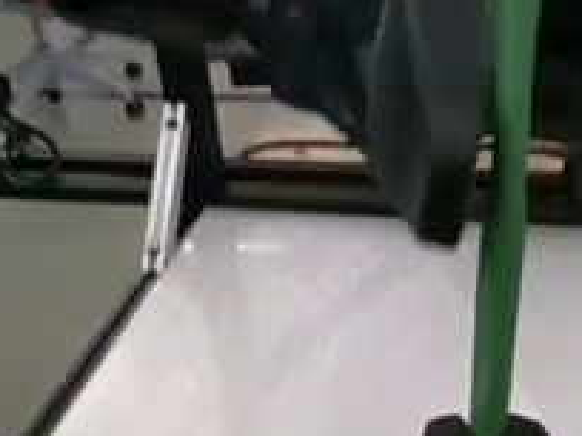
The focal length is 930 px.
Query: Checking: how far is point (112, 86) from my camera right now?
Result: 316.2 centimetres
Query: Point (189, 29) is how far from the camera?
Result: 17.6 centimetres
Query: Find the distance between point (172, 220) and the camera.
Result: 82.9 centimetres
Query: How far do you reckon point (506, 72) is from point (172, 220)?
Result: 73.4 centimetres
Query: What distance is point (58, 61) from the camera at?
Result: 339.6 centimetres
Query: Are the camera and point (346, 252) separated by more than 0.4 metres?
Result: Yes
